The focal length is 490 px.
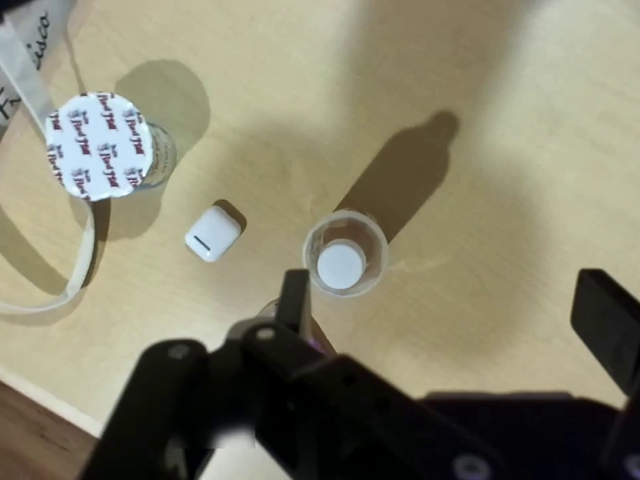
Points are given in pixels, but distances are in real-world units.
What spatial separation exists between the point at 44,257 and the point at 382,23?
0.443 metres

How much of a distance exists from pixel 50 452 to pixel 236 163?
4.375ft

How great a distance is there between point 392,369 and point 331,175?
8.71 inches

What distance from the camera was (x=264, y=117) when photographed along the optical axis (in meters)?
0.521

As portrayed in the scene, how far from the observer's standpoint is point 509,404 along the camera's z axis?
9.4 centimetres

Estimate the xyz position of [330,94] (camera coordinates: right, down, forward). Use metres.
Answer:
(0.011, -0.152, 0.511)

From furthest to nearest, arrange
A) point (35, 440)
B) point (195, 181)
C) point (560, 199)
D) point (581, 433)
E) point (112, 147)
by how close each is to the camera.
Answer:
point (35, 440), point (195, 181), point (560, 199), point (112, 147), point (581, 433)

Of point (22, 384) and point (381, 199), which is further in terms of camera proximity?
point (22, 384)

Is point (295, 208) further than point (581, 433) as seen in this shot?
Yes

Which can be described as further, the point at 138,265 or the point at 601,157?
the point at 138,265

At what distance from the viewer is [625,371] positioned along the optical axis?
0.127 m

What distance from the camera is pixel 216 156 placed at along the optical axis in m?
0.531

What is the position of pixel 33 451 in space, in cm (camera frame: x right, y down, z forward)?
(-81.2, 60.4, 145.5)

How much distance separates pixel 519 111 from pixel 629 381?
16.57 inches

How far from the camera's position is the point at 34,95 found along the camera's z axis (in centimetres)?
48.9

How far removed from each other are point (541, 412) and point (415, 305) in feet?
1.430

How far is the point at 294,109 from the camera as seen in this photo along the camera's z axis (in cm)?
51.7

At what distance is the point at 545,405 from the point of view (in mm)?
93

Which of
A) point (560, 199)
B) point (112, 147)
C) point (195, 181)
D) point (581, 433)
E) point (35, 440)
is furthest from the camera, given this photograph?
point (35, 440)

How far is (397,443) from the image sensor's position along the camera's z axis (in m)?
0.074

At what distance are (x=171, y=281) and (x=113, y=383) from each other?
133 millimetres

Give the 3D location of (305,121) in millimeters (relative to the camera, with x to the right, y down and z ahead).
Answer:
(-15, -125, 517)

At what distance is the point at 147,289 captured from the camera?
55.2 cm
